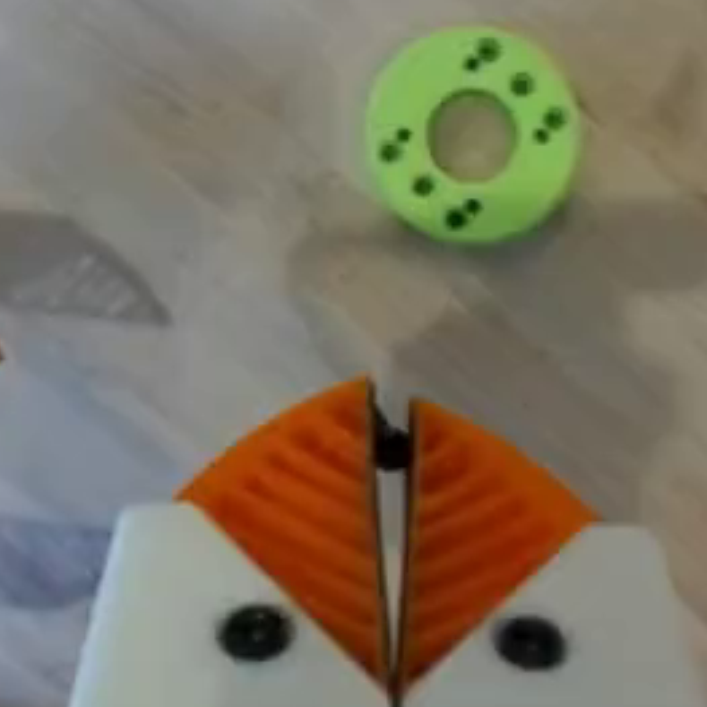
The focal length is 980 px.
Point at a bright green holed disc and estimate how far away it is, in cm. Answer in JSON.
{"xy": [469, 57], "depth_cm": 40.1}
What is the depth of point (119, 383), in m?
0.44
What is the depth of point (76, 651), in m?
0.46
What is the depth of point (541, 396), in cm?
43.7
